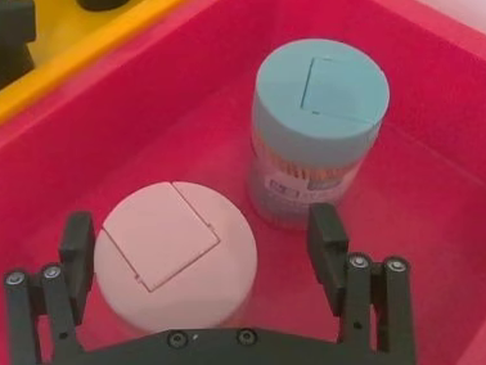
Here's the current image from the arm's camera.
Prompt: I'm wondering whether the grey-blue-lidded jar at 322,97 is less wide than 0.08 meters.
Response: Yes.

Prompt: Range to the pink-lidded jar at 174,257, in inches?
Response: The camera is 6 inches from the pink-lidded jar at 174,257.

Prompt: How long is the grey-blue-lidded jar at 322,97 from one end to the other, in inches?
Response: About 3 inches.

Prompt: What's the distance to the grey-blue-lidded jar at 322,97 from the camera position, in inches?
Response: The camera is 7 inches from the grey-blue-lidded jar at 322,97.

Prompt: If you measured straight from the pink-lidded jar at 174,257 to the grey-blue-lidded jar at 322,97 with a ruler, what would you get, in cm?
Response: 8 centimeters

